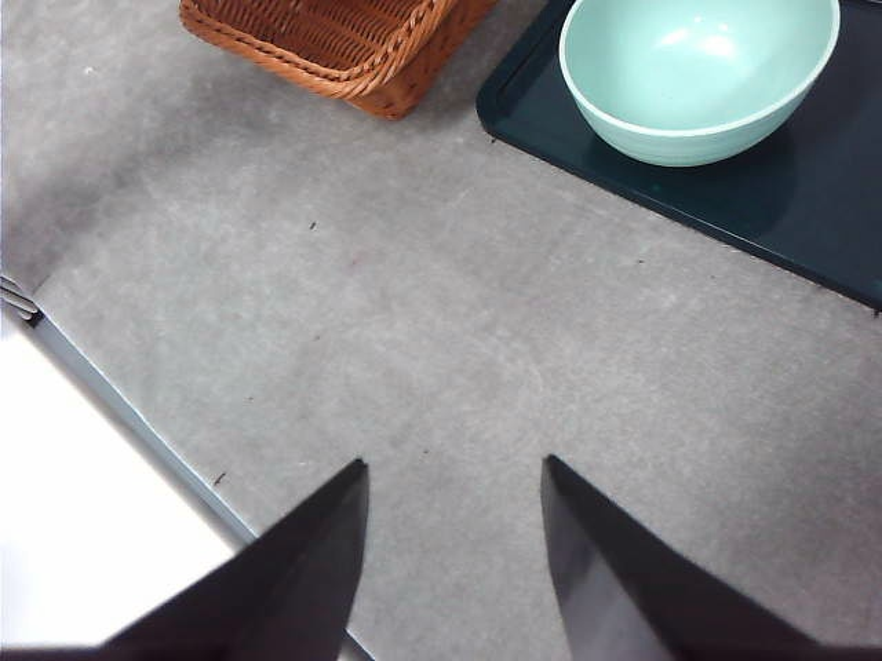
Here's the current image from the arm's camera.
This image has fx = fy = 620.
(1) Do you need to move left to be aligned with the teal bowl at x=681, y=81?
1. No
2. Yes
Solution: 1
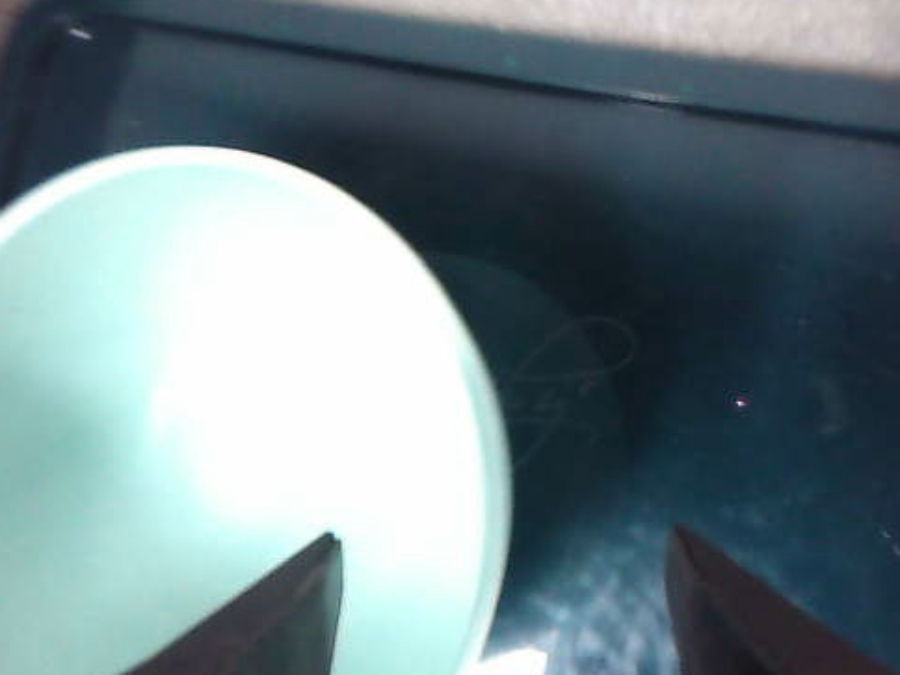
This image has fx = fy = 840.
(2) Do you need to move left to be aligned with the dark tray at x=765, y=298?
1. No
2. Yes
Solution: 1
